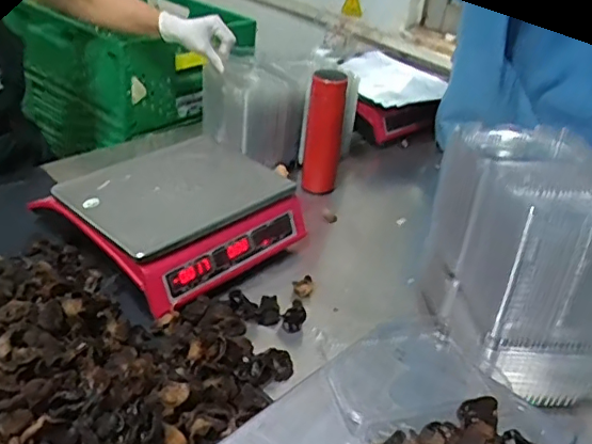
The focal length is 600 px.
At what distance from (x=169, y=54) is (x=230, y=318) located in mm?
815

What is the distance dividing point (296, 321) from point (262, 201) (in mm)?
217

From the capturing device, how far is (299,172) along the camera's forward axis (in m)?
1.261

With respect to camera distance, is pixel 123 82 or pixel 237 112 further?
pixel 123 82

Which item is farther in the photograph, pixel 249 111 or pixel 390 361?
pixel 249 111

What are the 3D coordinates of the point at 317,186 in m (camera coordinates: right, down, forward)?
(0.044, -0.074, 1.243)

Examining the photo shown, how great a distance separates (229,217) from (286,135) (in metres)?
0.338

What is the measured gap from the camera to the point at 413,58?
1847mm

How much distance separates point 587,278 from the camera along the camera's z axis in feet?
2.101

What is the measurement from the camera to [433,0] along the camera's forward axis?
1.820m

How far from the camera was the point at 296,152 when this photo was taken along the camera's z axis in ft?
4.105

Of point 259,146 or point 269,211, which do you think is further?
point 259,146

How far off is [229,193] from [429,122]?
78.7 cm

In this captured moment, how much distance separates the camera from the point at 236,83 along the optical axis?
1143 mm

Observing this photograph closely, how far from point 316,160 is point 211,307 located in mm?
477

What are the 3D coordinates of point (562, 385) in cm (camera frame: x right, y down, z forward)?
(31.5, 19.4, 71.3)

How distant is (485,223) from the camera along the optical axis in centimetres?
75.4

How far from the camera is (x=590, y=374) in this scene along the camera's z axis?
0.706 m

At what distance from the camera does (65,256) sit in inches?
35.23

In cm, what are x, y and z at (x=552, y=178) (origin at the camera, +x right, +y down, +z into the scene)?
(30.7, -5.2, 72.4)

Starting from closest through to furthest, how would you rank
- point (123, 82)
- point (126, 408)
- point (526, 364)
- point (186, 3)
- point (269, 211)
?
point (126, 408)
point (526, 364)
point (269, 211)
point (123, 82)
point (186, 3)

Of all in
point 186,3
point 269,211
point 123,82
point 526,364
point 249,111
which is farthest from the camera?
point 186,3

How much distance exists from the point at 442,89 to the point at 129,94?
0.807 metres
